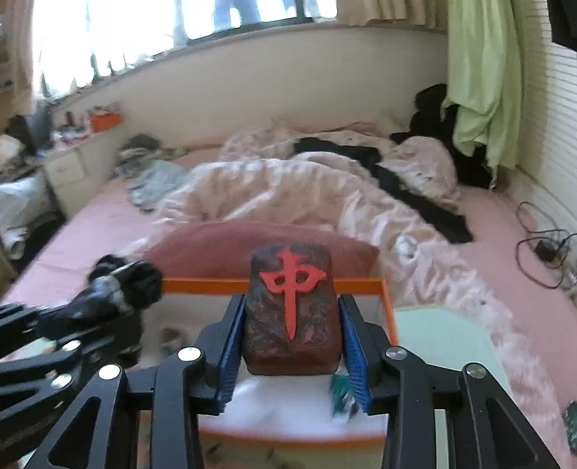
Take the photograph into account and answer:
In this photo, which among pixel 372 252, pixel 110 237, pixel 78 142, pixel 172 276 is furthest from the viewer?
pixel 78 142

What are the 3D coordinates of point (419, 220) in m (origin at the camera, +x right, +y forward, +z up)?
(0.265, 0.511, 0.027)

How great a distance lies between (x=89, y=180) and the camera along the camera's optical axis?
3.661 ft

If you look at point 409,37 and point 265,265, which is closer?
point 265,265

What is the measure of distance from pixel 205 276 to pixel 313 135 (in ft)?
3.052

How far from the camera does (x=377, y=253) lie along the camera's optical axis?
1.343 ft

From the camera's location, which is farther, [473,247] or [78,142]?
[78,142]

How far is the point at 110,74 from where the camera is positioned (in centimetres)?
115.2

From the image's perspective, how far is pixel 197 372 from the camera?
0.070m

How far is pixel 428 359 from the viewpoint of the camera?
0.201 meters

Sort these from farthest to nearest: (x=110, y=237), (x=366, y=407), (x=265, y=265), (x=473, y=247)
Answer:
(x=110, y=237), (x=473, y=247), (x=265, y=265), (x=366, y=407)

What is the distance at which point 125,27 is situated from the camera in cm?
102.4

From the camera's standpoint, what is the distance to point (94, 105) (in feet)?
4.033

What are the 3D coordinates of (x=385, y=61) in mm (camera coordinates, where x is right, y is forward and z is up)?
(441, 1008, 782)

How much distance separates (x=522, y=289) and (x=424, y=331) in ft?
1.299

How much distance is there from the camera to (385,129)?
1115 mm

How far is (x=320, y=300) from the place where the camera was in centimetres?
10.2

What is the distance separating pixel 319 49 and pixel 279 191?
89.4cm

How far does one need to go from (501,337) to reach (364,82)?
3.865ft

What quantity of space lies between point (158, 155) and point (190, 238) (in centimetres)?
119.7

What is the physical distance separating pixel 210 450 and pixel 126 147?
155.6 cm

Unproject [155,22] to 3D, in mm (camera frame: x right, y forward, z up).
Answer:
(-732, 1023, 1150)

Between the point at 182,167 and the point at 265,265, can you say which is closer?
the point at 265,265
